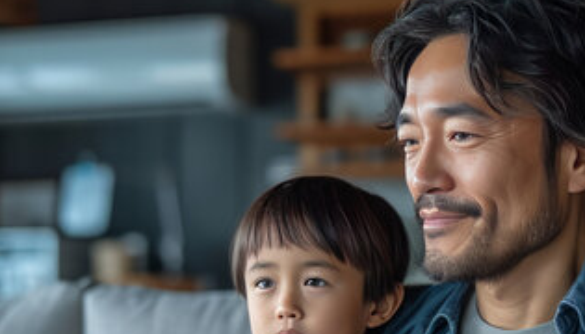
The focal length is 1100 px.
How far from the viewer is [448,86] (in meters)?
1.47

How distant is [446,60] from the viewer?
1.48 metres

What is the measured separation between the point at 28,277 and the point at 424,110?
170 inches

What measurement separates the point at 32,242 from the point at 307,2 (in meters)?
1.84

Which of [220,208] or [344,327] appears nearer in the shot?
[344,327]

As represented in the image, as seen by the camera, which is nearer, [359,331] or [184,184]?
[359,331]

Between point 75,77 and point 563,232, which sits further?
point 75,77

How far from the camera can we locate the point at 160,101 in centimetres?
573

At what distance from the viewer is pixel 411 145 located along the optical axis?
5.01ft

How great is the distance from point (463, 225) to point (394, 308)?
0.30 m

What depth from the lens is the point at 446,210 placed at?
4.76 feet

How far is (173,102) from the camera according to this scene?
226 inches

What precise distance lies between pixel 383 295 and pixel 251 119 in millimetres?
4310

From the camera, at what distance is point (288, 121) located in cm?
588

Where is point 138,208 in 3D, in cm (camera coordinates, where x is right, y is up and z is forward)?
(-85, -23, 605)

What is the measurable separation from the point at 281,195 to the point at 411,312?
0.27m

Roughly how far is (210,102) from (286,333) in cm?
417

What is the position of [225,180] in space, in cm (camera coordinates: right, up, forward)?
(-36, -8, 591)

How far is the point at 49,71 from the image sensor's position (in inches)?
228

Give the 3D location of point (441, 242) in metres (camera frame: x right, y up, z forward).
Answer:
(0.20, -0.10, 1.45)

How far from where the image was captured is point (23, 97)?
5.84m
